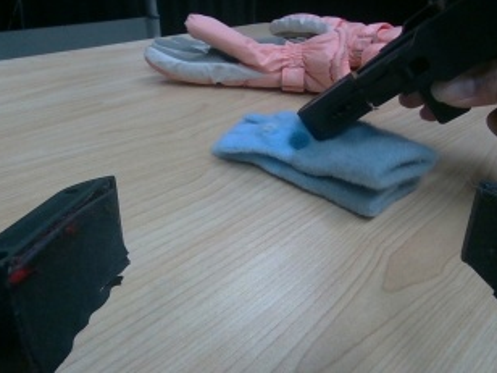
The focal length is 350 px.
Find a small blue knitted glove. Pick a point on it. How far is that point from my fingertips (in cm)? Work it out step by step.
Where the fingertips would meet: at (289, 202), depth ~ 11.4 cm
Small blue knitted glove: at (363, 167), depth ~ 19.5 cm
Ahead = object depth - fingertip depth = 19.5 - 11.4 = 8.1 cm
Right of the fingertips ~ 4.8 cm
Down from the fingertips ~ -1.4 cm
Total distance = sqrt(ahead**2 + right**2 + down**2) = sqrt(8.1**2 + 4.8**2 + (-1.4)**2) = 9.5 cm
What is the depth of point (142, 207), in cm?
20.0
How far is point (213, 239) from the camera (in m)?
0.182
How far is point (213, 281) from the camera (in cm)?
15.9
